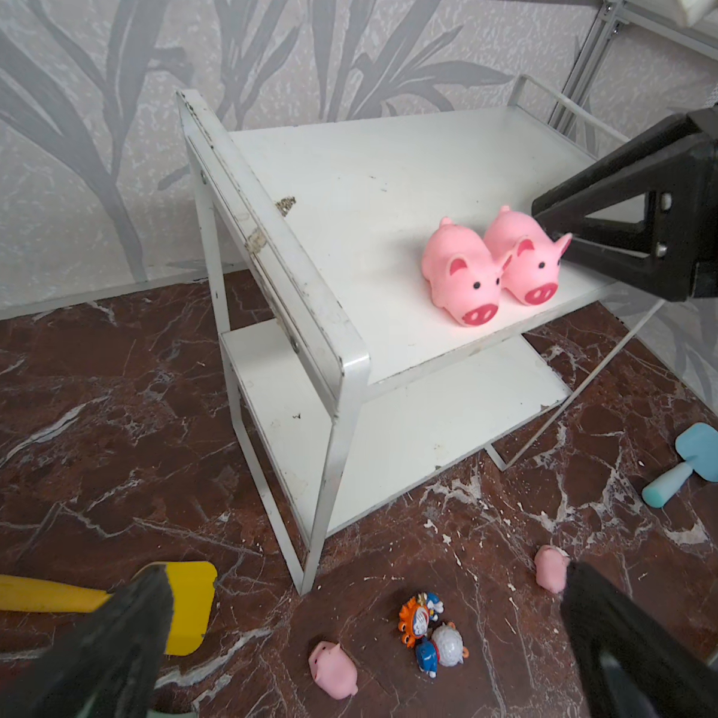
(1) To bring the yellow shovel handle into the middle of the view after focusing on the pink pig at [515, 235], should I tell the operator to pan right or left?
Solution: Left
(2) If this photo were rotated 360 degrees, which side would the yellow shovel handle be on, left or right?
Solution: Left
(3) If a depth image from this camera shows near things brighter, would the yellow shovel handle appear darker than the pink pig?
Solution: Yes
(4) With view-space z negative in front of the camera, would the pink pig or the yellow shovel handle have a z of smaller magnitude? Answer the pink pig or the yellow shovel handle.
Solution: The pink pig
